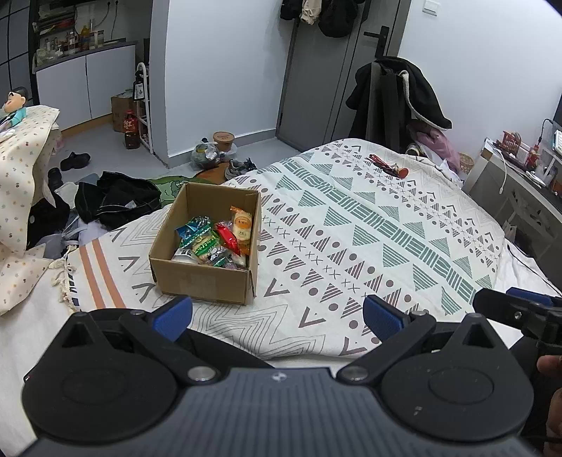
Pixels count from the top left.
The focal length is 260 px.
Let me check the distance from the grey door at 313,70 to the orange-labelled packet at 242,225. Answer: 150 cm
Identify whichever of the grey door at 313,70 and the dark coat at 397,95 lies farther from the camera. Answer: The grey door
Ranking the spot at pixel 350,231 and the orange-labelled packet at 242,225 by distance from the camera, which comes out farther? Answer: The spot at pixel 350,231
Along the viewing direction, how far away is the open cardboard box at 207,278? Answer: 36 cm
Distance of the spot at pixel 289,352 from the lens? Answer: 34 cm
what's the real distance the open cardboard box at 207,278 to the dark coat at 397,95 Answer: 94 cm
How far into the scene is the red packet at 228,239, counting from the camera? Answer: 42 cm
